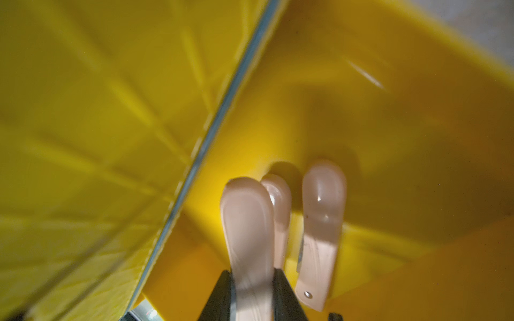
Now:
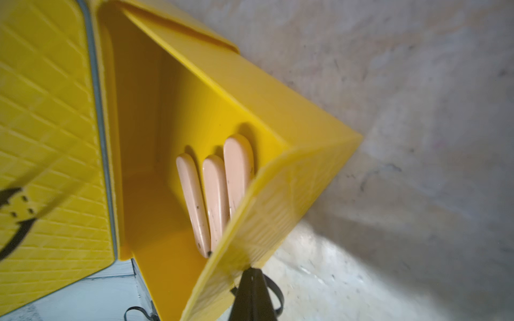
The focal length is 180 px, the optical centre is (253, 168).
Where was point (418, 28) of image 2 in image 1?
out of view
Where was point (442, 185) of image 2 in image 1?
out of view
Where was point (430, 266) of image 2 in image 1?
out of view
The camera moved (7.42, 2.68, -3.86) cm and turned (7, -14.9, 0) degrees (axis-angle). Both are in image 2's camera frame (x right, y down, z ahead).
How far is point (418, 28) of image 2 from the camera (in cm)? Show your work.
Match in image 1: out of view, so can't triangulate
Depth ≈ 6.3 cm
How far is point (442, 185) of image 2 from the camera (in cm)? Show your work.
Match in image 1: out of view, so can't triangulate
Depth ≈ 6.5 cm
